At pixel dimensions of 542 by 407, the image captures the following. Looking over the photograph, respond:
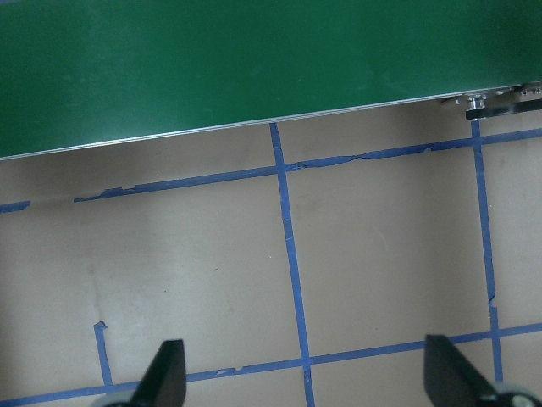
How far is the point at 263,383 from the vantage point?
0.49m

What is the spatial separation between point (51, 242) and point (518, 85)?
0.55 metres

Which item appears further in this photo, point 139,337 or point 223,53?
point 139,337

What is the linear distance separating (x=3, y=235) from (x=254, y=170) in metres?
0.31

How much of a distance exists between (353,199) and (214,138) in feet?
0.60

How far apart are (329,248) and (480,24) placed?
0.29 m

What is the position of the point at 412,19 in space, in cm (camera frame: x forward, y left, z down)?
(39.1, -13.8, -18.4)

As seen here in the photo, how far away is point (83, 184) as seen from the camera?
1.528ft

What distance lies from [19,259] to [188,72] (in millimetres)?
308

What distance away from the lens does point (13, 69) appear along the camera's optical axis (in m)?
0.38

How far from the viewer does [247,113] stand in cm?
39.2

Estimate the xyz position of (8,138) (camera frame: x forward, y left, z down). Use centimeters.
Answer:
(38.8, 26.4, -6.4)

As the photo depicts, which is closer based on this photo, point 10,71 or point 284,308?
point 10,71

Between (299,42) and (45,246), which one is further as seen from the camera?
(45,246)

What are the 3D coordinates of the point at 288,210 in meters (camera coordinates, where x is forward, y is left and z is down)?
(0.472, -0.017, 0.009)

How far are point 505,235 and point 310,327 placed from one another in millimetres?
265

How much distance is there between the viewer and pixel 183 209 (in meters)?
0.47

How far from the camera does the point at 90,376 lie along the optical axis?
483 millimetres

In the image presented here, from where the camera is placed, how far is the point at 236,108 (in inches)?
15.41

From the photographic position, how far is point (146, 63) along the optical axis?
387 millimetres

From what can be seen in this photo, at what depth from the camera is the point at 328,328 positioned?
48.4 cm
